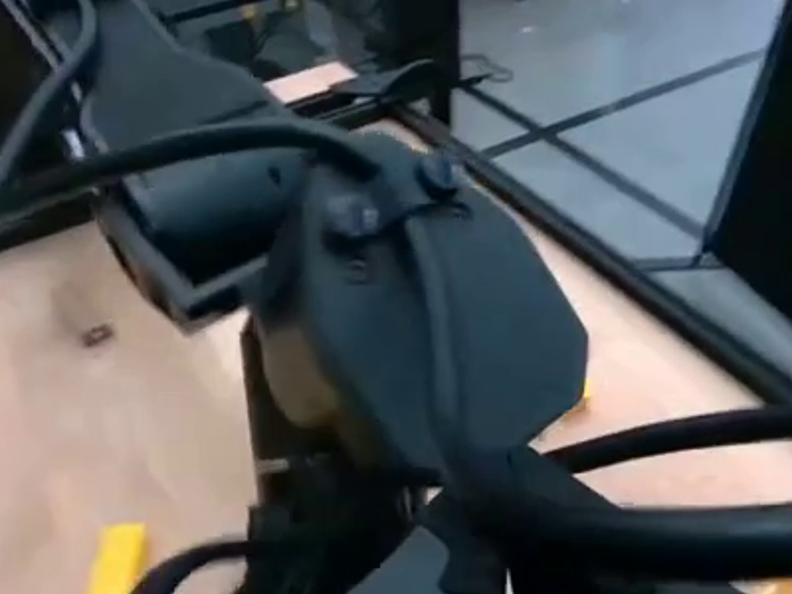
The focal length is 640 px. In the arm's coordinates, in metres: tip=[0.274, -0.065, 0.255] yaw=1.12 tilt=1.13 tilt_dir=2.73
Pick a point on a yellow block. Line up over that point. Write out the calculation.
Yellow block: at (123, 541)
Going straight down, the gripper lands: below the image
Offset right in the image ≈ -0.225 m
Offset up in the image ≈ 0.121 m
Image right, in the arm's axes = (cos(yaw), sin(yaw)) = (cos(1.12), sin(1.12)) = (0.436, 0.900)
Image up, in the arm's axes = (-sin(yaw), cos(yaw)) = (-0.900, 0.436)
Move = offset right · image right + offset up · image up = -0.225 · (0.436, 0.900) + 0.121 · (-0.900, 0.436) = (-0.207, -0.150) m
Target = tip + move = (0.274, -0.065) + (-0.207, -0.150) = (0.067, -0.215) m
Length of the move = √((-0.207)² + (-0.150)²) = 0.256 m
Lined up before moving (within 0.02 m)? 0.256 ≥ 0.02, so no
